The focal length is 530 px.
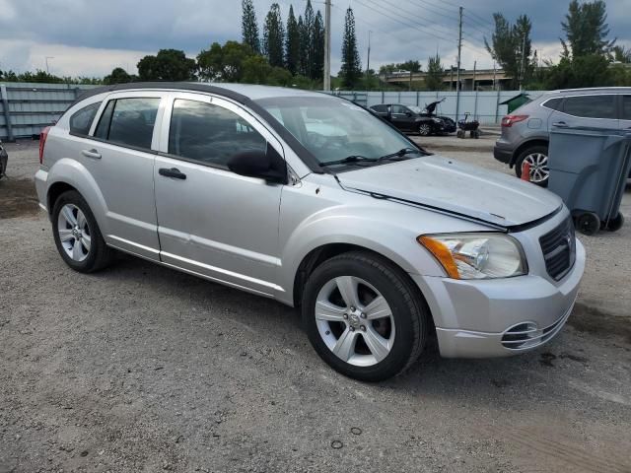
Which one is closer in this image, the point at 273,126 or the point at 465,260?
the point at 465,260

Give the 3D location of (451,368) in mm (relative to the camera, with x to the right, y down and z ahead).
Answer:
(851, 826, 3340)

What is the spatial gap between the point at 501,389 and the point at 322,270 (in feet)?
4.12

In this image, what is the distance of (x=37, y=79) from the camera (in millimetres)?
32500

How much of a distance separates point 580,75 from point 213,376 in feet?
173

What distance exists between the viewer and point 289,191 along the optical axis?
3291mm

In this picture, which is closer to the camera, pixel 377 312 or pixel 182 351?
pixel 377 312

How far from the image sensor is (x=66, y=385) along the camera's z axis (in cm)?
309

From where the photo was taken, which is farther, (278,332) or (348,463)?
(278,332)

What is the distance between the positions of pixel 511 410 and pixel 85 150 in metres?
3.82

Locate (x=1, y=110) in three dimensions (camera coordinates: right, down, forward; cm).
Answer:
(-1044, -418, 1769)

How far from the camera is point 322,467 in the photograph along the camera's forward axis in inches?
96.9

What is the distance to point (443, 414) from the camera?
9.46 ft

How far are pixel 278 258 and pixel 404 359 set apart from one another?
101 cm

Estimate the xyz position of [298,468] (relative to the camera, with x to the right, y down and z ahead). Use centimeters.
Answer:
(-8, 107, 245)

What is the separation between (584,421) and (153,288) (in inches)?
133

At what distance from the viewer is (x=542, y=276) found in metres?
2.88

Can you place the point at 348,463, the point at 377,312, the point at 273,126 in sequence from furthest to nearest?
1. the point at 273,126
2. the point at 377,312
3. the point at 348,463

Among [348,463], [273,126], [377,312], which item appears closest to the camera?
[348,463]

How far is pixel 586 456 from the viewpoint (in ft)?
8.36

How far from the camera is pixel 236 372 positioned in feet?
10.7

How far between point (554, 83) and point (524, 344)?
52307 mm

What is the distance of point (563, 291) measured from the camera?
2977 millimetres
